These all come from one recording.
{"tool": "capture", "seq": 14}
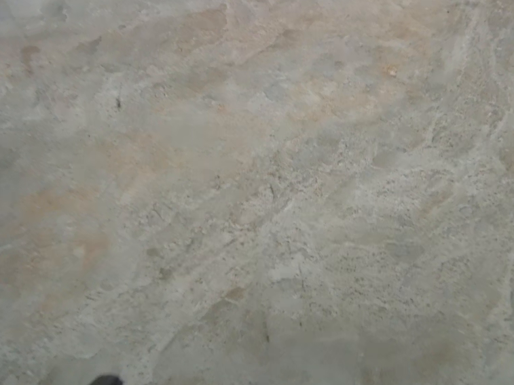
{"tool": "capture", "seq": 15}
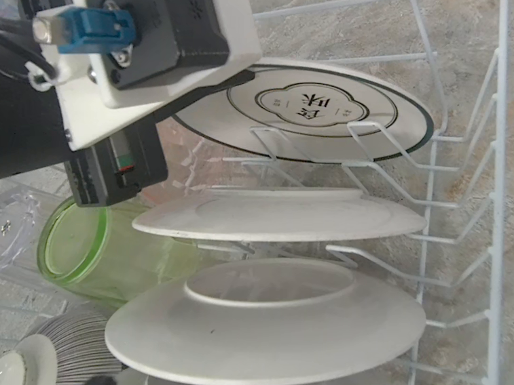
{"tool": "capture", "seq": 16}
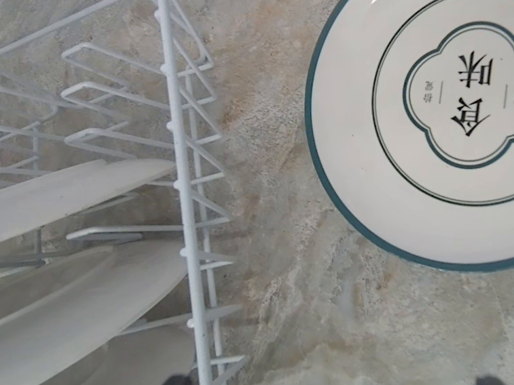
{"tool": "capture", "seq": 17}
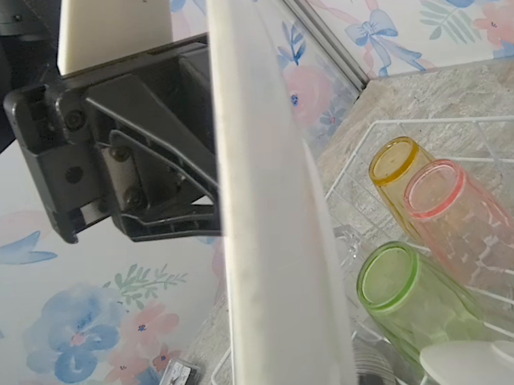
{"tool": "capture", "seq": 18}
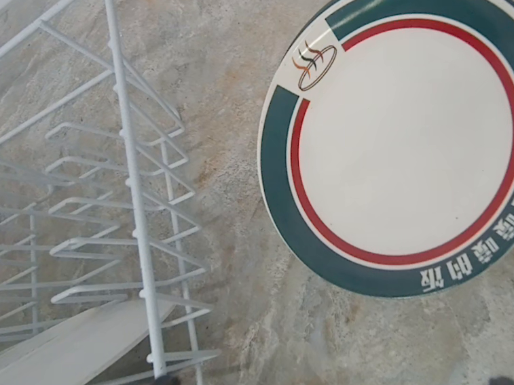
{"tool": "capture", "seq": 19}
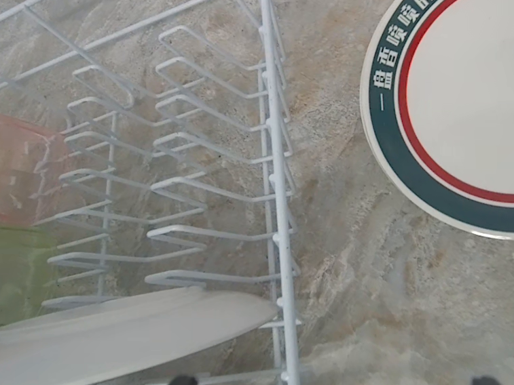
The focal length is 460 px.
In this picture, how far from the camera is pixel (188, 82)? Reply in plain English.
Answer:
The distance between the camera and pixel (188, 82) comes out to 41cm.
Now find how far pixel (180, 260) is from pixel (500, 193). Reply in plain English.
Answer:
A straight line from pixel (500, 193) to pixel (180, 260) would be 24cm long.
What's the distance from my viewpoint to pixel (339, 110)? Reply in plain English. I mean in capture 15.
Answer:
The range from the camera to pixel (339, 110) is 29cm.
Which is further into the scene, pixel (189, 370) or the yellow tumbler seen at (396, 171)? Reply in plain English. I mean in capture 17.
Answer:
Between pixel (189, 370) and the yellow tumbler seen at (396, 171), the more distant from the lens is pixel (189, 370).
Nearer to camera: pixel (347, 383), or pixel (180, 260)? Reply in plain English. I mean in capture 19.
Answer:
Between pixel (347, 383) and pixel (180, 260), the one that comes first in depth is pixel (347, 383).
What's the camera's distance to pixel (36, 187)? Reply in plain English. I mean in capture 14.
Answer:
The distance between the camera and pixel (36, 187) comes out to 26cm.
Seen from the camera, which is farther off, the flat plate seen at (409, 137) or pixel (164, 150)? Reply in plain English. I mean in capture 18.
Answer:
Out of the flat plate seen at (409, 137) and pixel (164, 150), the one further from the camera is pixel (164, 150).
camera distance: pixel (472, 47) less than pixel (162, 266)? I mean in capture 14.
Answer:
No
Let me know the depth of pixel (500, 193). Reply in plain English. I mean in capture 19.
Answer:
Pixel (500, 193) lies at roughly 23cm from the camera.
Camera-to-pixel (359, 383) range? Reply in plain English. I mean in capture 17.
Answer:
Pixel (359, 383) sits 9cm from the camera.
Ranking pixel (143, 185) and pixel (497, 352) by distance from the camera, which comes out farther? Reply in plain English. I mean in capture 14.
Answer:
Of pixel (143, 185) and pixel (497, 352), the camera is farther from pixel (143, 185).
